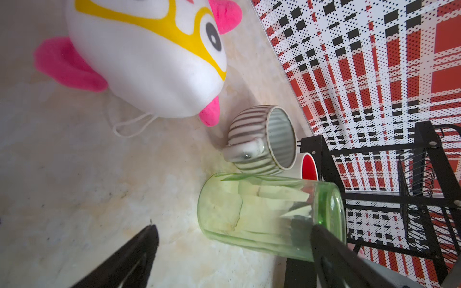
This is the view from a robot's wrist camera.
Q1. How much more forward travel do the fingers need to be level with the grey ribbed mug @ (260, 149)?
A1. about 10.2cm

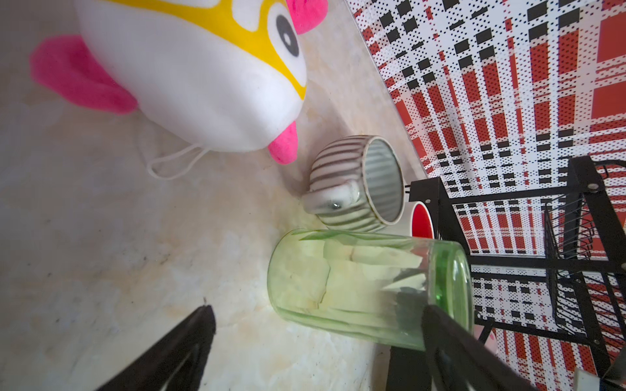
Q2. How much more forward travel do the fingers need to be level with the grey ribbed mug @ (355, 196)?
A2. about 10.1cm

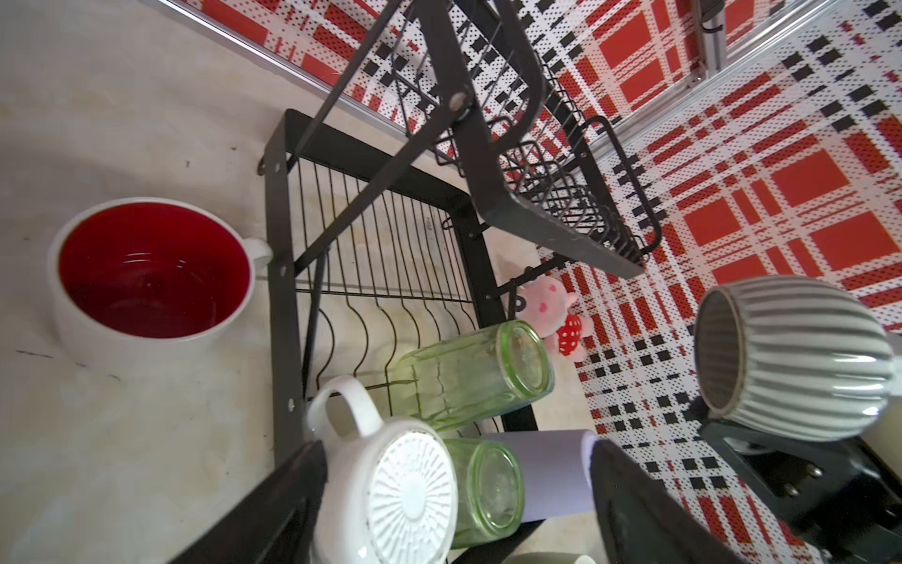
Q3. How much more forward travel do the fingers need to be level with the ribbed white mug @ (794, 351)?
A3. about 8.0cm

